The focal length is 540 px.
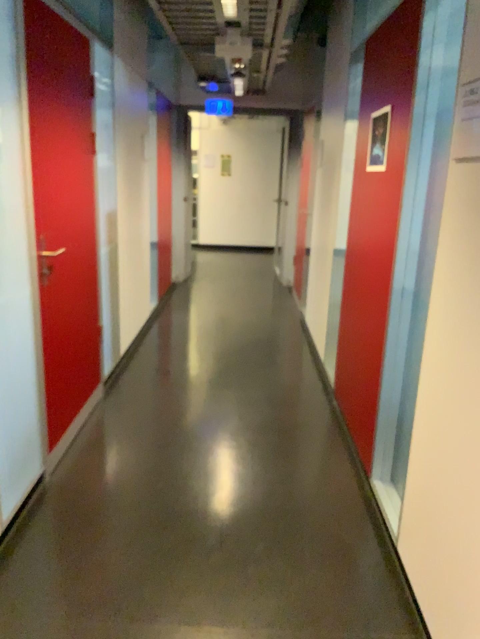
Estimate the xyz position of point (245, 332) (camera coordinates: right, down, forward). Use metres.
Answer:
(0.05, 0.18, 4.91)

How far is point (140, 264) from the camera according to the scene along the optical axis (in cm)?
447

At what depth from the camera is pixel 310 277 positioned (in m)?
4.79

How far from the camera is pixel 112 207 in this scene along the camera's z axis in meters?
3.47

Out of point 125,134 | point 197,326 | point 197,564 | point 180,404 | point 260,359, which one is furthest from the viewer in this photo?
point 197,326

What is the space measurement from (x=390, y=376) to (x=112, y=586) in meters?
1.38

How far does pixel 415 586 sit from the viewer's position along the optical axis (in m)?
1.84

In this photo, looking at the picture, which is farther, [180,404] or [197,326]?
[197,326]

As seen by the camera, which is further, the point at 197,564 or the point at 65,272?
the point at 65,272

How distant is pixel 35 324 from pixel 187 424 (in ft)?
4.02

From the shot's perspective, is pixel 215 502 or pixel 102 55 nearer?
pixel 215 502

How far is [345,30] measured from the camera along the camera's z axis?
13.3 ft

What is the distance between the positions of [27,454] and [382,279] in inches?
69.7

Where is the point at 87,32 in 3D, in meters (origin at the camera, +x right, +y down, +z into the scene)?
(-0.78, -1.44, 2.76)

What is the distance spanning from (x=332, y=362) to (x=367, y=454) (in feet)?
4.11

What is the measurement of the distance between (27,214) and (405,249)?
1.48 metres

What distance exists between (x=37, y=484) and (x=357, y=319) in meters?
1.80

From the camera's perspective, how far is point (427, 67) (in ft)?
6.86

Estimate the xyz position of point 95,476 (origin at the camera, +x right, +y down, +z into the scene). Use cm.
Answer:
(-68, 78, 255)

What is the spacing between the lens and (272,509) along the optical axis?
2367mm

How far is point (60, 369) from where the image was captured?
8.55ft

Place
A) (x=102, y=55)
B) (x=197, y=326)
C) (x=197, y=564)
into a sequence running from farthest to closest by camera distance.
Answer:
(x=197, y=326), (x=102, y=55), (x=197, y=564)

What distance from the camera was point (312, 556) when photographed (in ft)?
6.84
